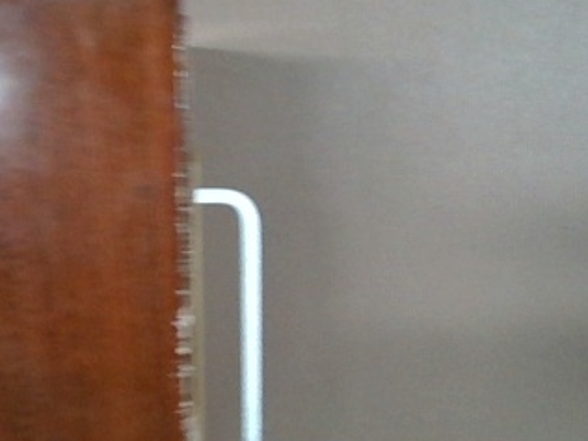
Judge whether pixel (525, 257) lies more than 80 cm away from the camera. no
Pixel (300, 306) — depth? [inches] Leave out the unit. 21.0
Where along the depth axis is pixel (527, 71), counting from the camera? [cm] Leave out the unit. 53.9
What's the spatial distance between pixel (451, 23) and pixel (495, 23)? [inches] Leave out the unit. 1.2
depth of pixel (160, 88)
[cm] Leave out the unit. 30.1
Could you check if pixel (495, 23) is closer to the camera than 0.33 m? no
